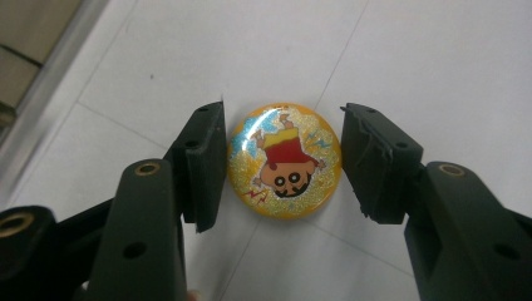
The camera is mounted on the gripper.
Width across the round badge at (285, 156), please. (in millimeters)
39 millimeters
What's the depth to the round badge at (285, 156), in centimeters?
9.4 centimeters
